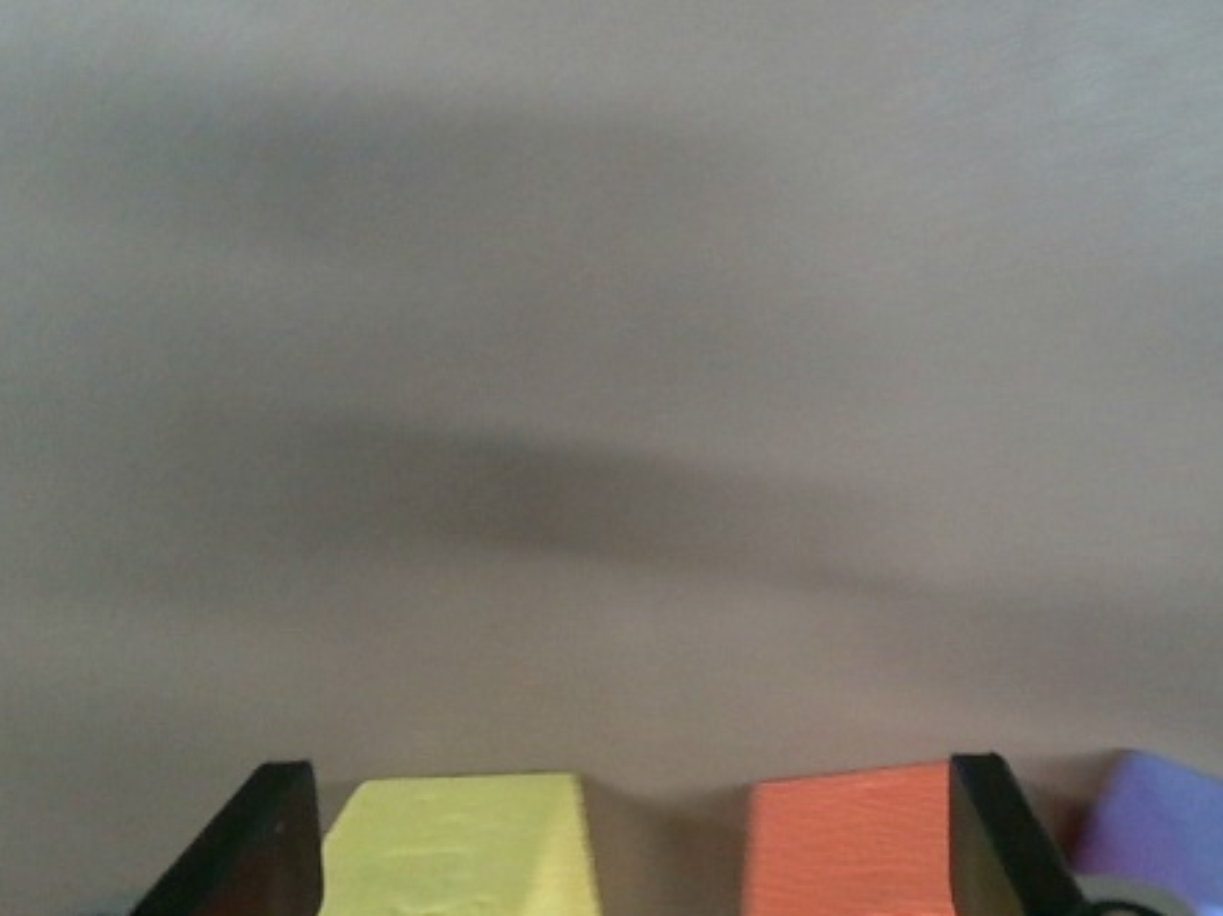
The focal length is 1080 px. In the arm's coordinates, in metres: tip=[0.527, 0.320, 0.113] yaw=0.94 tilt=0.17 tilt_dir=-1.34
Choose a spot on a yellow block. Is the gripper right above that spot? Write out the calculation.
Yellow block: at (452, 909)
Where the gripper would land: (709, 508)
Offset right in the image ≈ -0.058 m
Offset up in the image ≈ -0.083 m
Image right, in the arm's axes = (cos(yaw), sin(yaw)) = (cos(0.94), sin(0.94)) = (0.590, 0.808)
Image up, in the arm's axes = (-sin(yaw), cos(yaw)) = (-0.808, 0.590)
Move = offset right · image right + offset up · image up = -0.058 · (0.590, 0.808) + (-0.083) · (-0.808, 0.590) = (0.033, -0.096) m
New position = tip + move = (0.527, 0.320) + (0.033, -0.096) = (0.560, 0.224) m
Length of the move = √(0.033² + (-0.096)²) = 0.102 m
Lined up (within 0.02 m)? 0.102 ≥ 0.02, so no
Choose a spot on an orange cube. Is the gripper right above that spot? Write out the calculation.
Orange cube: at (853, 909)
Where the gripper would land: (709, 508)
Offset right in the image ≈ 0.036 m
Offset up in the image ≈ -0.079 m
Image right, in the arm's axes = (cos(yaw), sin(yaw)) = (cos(0.94), sin(0.94)) = (0.590, 0.808)
Image up, in the arm's axes = (-sin(yaw), cos(yaw)) = (-0.808, 0.590)
Move = offset right · image right + offset up · image up = 0.036 · (0.590, 0.808) + (-0.079) · (-0.808, 0.590) = (0.085, -0.018) m
New position = tip + move = (0.527, 0.320) + (0.085, -0.018) = (0.612, 0.302) m
Length of the move = √(0.085² + (-0.018)²) = 0.087 m
Lined up (within 0.02 m)? 0.087 ≥ 0.02, so no
